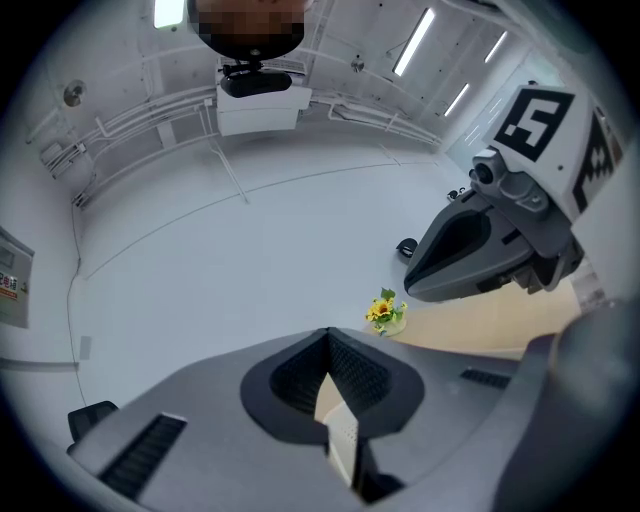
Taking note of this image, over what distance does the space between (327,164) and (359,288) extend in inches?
49.48

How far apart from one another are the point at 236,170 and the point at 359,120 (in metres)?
1.603

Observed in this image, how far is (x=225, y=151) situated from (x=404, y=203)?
1.945 m

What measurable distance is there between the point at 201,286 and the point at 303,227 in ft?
2.365

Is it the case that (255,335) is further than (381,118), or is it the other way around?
(381,118)

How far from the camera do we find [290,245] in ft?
3.079

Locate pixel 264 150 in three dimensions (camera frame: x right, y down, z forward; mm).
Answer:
(-569, -1028, 1260)

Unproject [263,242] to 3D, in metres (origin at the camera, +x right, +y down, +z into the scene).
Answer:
(-0.363, -0.075, 0.893)

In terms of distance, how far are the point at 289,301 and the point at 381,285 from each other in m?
0.638

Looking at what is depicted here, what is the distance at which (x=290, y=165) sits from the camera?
1.256 metres

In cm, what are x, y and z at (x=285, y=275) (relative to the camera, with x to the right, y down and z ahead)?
(-21.2, 12.1, 85.0)

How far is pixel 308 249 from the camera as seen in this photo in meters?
0.965

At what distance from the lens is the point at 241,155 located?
1155 millimetres

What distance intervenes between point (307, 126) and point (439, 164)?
360.6 cm

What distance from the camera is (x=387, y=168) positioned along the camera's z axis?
1795 millimetres

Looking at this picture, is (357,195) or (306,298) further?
(357,195)

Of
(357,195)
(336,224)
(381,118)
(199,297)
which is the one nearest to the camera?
(199,297)

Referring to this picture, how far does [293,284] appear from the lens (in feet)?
2.766

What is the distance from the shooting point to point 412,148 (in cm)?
273.4

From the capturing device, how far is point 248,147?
1226 millimetres

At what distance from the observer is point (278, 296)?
0.789 metres

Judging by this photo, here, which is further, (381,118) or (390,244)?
(381,118)

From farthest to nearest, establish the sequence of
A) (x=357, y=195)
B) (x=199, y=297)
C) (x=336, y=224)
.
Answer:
1. (x=357, y=195)
2. (x=336, y=224)
3. (x=199, y=297)
